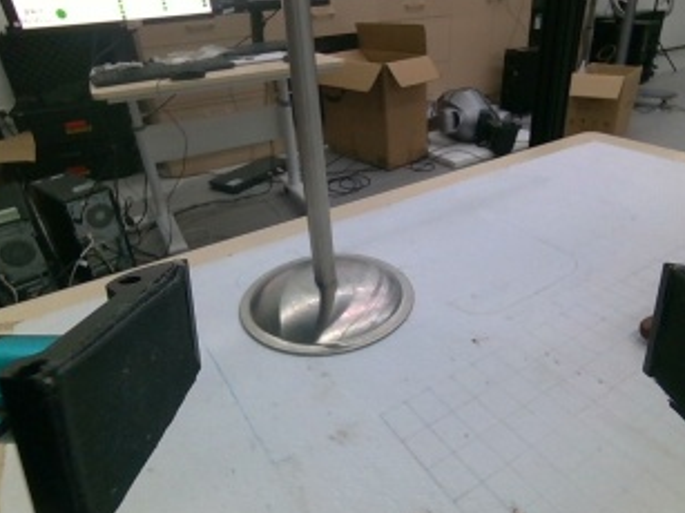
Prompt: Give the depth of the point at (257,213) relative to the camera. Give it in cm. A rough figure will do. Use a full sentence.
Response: The z-distance from the camera to the point at (257,213) is 216 centimetres.

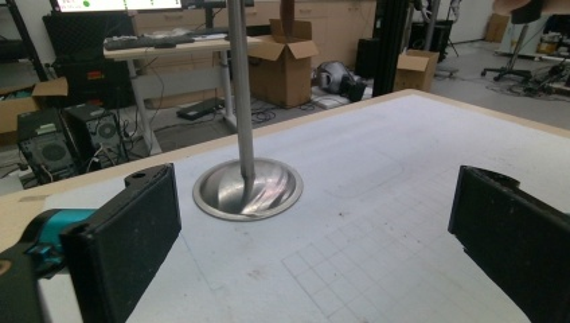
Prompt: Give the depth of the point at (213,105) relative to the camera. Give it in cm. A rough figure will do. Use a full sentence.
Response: The z-distance from the camera to the point at (213,105) is 240 centimetres.

